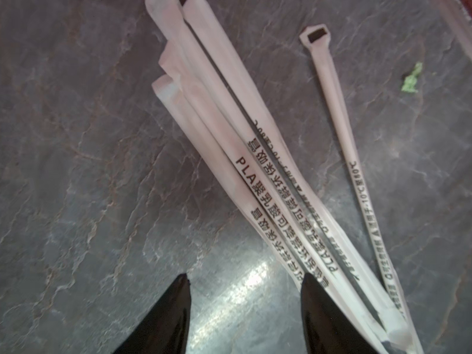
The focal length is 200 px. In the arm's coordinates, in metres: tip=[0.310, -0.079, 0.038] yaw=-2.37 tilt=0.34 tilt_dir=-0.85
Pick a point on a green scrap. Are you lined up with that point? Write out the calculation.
Green scrap: at (411, 79)
Going straight down, the gripper lands at: (244, 255)
Gap right in the picture ≈ 0.094 m
Gap up in the picture ≈ 0.100 m
Picture right, in the arm's axes = (cos(yaw), sin(yaw)) = (cos(-2.37), sin(-2.37)) = (-0.717, -0.697)
Picture up, in the arm's axes = (-sin(yaw), cos(yaw)) = (0.697, -0.717)
Move = gap right * picture right + gap up * picture up = 0.094 * (-0.717, -0.697) + 0.100 * (0.697, -0.717) = (0.002, -0.137) m
Goal = tip + move = (0.310, -0.079) + (0.002, -0.137) = (0.312, -0.216) m
Distance to move = sqrt(0.002^2 + (-0.137)^2) = 0.137 m
Lined up (within 0.02 m)? 0.137 >= 0.02, so no
